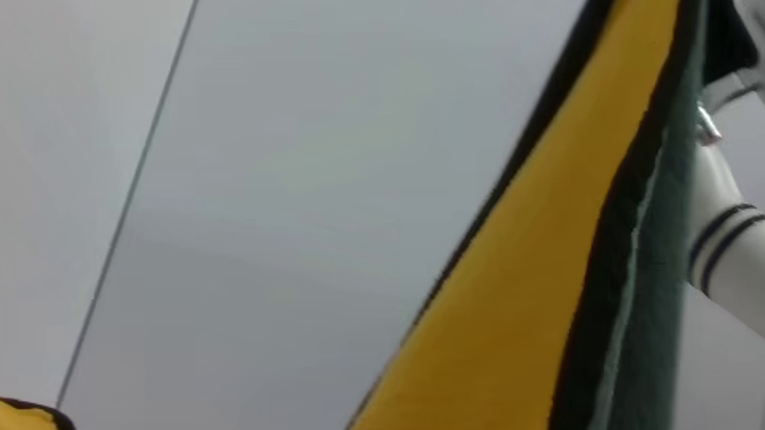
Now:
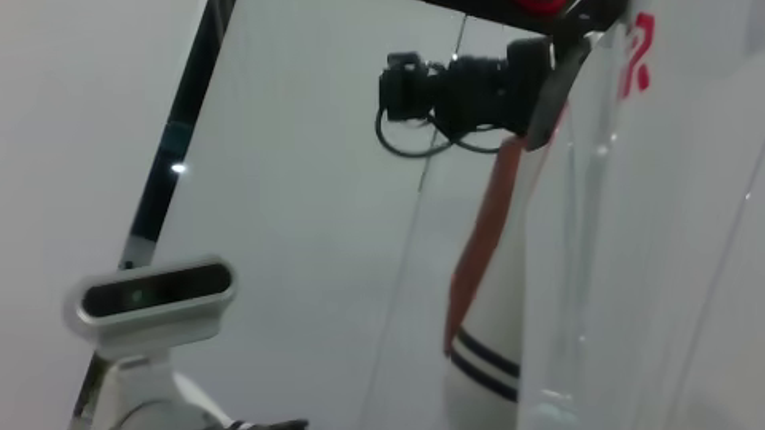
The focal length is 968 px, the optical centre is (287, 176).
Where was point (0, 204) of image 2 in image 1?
[425, 202]
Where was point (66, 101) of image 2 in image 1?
[484, 92]
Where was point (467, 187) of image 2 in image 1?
out of view
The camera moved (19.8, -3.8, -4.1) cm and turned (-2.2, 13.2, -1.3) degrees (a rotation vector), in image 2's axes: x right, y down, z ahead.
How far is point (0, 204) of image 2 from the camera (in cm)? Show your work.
In image 1: (425, 202)
Lens distortion: small
Corrected for the turn = (425, 202) rotated by (2.2, -13.2, 1.3) degrees = (201, 165)
Disparity in x = 201 - 0 = 201 px
Pixels from centre = 201 - 287 = -86 px
Depth = (focal length * move right - pixels from centre * move ahead) / disparity = (968 * 19.8 - (-86) * (-4.1)) / 201 = (19166.4 - 352.6) / 201 = 18813.8 / 201 = 93.6 cm
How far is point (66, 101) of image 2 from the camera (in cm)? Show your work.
In image 1: (484, 92)
Lens distortion: small
Corrected for the turn = (484, 92) rotated by (2.2, -13.2, 1.3) degrees = (261, 58)
Disparity in x = 261 - 66 = 195 px
Pixels from centre = 261 - 287 = -26 px
Depth = (focal length * move right - pixels from centre * move ahead) / disparity = (968 * 19.8 - (-26) * (-4.1)) / 195 = (19166.4 - 106.6) / 195 = 19059.8 / 195 = 97.7 cm
